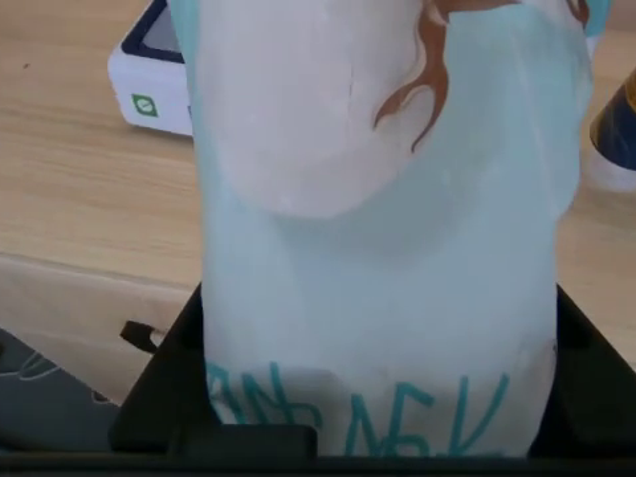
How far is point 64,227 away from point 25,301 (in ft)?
0.24

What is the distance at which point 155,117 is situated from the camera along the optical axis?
0.33 m

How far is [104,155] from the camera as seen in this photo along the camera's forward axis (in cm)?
34.1

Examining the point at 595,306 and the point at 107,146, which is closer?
the point at 595,306

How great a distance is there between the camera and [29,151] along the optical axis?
0.34 metres

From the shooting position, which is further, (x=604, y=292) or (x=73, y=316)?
(x=73, y=316)

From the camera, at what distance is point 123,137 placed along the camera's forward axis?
1.151 ft

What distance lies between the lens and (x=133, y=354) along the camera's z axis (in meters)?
0.40

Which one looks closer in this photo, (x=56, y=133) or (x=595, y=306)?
(x=595, y=306)

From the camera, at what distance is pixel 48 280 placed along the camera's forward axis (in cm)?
29.1

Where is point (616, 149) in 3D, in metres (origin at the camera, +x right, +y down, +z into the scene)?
(0.202, -0.061, 0.284)

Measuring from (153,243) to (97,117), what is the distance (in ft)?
0.46

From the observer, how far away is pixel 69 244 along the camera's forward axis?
0.30 meters

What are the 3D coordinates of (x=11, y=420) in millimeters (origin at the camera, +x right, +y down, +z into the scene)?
(-744, 443, 1096)

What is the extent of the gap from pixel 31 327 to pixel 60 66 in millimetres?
233

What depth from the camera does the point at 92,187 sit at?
32.4cm

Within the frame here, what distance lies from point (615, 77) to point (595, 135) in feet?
0.45

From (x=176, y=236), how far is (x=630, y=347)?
0.29m

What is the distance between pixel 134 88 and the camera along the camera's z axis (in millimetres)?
319

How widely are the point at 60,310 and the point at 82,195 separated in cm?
8.9

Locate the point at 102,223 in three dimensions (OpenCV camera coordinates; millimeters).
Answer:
(-147, -10, 307)
